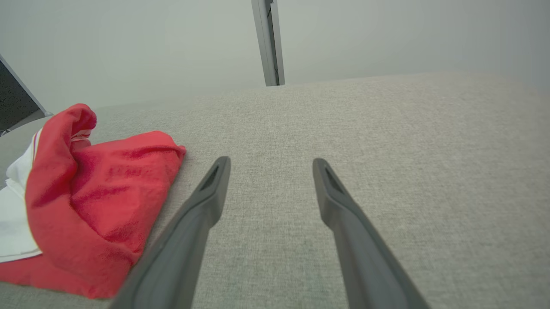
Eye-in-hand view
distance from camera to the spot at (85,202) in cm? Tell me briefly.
15.2 cm, roughly.

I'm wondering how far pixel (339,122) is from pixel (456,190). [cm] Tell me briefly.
It comes to 12.9 cm.

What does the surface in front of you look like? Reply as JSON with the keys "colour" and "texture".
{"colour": "grey", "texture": "finely speckled"}

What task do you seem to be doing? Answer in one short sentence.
It may be handling or folding the red and white fabric, though nothing is in the gripper yet.

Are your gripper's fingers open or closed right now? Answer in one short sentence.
Your gripper's fingers are open, with a gap between them.

